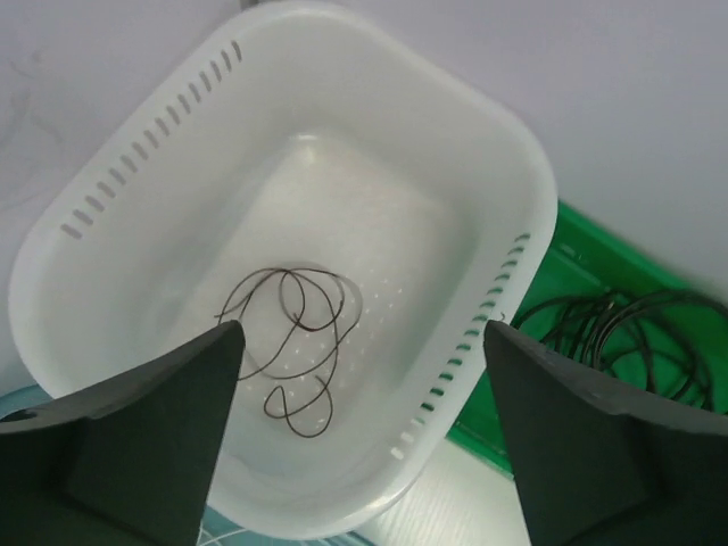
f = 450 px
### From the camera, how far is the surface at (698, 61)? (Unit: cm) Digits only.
25.5

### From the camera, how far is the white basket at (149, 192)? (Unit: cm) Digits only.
34.3

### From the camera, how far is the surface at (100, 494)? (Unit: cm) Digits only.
7.3

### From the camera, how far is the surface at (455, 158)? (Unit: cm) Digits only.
40.3

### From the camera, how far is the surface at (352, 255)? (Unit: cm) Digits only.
45.8

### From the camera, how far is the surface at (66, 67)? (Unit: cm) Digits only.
25.4

